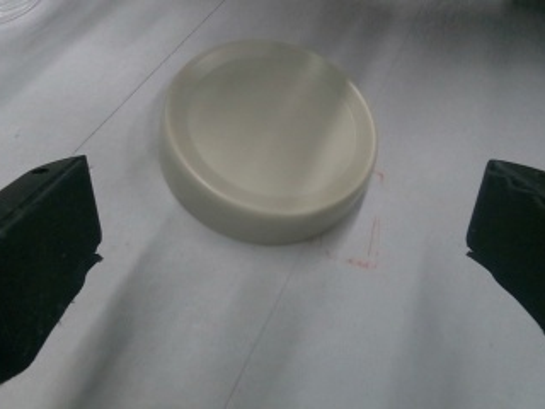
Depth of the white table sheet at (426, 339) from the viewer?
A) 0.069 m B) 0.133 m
B
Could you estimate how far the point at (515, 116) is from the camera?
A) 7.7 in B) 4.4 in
A
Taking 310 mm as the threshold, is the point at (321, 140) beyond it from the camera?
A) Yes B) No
B
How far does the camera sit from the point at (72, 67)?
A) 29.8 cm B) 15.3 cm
B
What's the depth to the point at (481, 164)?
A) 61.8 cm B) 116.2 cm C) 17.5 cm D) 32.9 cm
C
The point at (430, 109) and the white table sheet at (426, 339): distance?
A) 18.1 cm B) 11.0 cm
B
